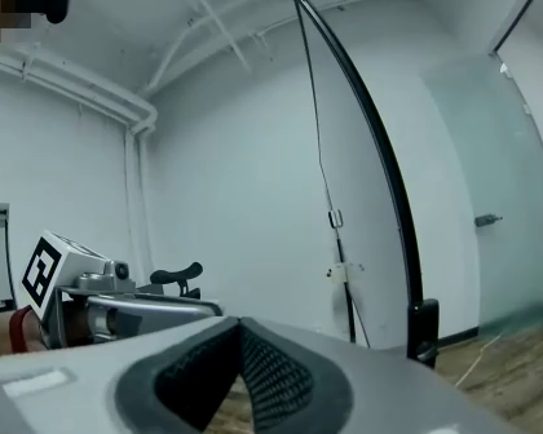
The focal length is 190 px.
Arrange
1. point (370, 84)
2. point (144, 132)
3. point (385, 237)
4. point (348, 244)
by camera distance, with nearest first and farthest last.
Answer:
point (385, 237) → point (348, 244) → point (370, 84) → point (144, 132)

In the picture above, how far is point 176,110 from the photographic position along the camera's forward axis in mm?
2079

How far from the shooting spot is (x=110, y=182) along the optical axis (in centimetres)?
152.2

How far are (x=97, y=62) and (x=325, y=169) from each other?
2.62 metres

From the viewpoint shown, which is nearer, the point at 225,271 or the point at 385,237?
the point at 385,237

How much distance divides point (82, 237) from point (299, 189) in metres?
1.91

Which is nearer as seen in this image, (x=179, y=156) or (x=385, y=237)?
(x=385, y=237)

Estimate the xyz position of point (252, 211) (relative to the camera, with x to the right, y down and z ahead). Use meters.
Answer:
(-0.169, -0.054, 1.777)

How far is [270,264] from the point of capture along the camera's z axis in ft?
5.63

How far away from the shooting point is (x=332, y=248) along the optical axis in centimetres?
159.3

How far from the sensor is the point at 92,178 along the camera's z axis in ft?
4.42

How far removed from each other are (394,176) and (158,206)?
2.35m

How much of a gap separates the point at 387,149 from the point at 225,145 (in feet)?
6.13

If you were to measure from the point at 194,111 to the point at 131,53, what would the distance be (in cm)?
112.5

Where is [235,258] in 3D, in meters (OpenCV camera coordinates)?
(-0.331, 0.399, 1.798)

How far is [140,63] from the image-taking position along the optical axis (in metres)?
1.69

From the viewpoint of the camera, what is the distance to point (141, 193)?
6.071 ft

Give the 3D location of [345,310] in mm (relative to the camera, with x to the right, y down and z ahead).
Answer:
(643, 779, 1541)

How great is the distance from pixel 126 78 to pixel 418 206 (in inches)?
130.12

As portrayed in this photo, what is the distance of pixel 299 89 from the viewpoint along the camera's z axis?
1.71 metres

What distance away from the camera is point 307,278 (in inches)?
64.32

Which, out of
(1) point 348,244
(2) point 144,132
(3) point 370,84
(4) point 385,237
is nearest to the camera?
(4) point 385,237

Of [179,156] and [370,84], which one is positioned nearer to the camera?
[370,84]
